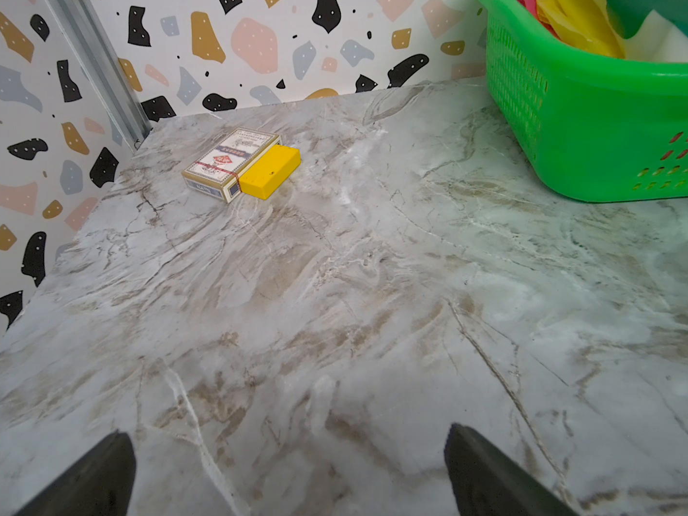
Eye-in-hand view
> For this image, determine the depth of the spot at 325,390. (in inches) Round it.
7 inches, roughly.
> What's the distance to the spot at 562,402 from the camera position? (in inches) Round it.
Roughly 7 inches.
> What distance separates the spot at 661,128 from the spot at 431,243? (in inches) Round it.
Roughly 5 inches.
> Distance of the spot at 39,168 from the lens? (in inches) Round it.
Roughly 12 inches from the viewpoint.
> How far does the spot at 431,243 lie from the point of view of this shot? (in inches) Round it.
It's about 9 inches away.
> Range to the spot at 661,128? (in inches) Round it.
The spot at 661,128 sits about 8 inches away.
